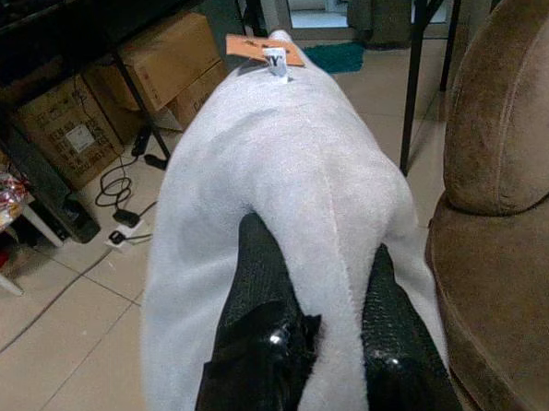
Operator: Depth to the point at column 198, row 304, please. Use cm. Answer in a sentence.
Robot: In this image, the depth of the point at column 198, row 304 is roughly 11.5cm.
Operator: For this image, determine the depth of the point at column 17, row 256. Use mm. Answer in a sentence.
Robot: From the viewpoint of this photo, the point at column 17, row 256 is 1345mm away.
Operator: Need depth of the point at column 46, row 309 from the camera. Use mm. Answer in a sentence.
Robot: The point at column 46, row 309 sits 1147mm from the camera.
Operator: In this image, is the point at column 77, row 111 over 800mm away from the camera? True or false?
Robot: true
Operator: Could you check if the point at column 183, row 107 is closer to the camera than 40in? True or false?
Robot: false
